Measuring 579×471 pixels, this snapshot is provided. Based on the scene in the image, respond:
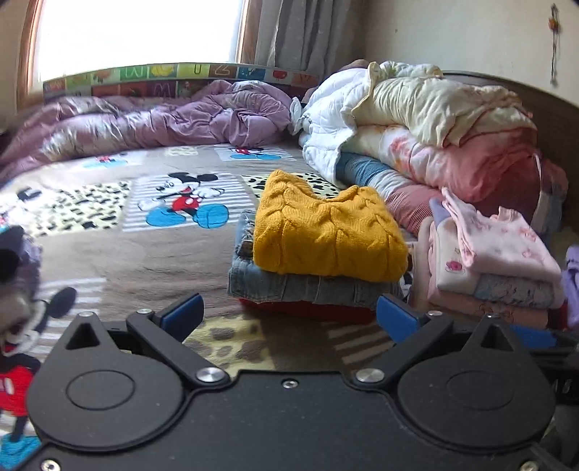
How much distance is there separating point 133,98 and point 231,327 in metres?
1.46

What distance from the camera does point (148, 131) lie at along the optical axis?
3.455ft

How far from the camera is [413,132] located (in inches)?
23.43

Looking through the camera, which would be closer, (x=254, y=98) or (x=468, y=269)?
(x=468, y=269)

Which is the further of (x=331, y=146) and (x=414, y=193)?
(x=331, y=146)

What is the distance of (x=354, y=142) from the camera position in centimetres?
80.5

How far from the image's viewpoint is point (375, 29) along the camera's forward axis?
135.9 centimetres

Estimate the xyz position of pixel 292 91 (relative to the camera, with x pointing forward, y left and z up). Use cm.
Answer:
(154.4, -0.9, 90.2)

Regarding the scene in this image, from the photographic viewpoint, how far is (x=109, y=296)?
327mm

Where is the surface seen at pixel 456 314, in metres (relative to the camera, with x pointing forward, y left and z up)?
(0.298, -0.221, -0.108)

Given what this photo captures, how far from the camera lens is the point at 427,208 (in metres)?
0.55

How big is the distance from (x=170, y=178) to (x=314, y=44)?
1.33 m

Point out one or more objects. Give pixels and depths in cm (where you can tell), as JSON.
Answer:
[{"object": "red garment", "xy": [311, 309], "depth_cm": 34.9}, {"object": "yellow sweater", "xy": [330, 231], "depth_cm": 30.9}, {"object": "crumpled purple duvet", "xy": [151, 120], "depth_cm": 107.2}, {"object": "window", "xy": [137, 32]}, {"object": "bed", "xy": [119, 253], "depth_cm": 41.8}]

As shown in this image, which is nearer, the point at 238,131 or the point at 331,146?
the point at 331,146

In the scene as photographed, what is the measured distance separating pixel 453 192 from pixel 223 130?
1.05m

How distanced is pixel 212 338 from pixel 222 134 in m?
1.09

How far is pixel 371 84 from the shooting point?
2.380 feet

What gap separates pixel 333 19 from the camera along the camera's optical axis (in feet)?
4.39
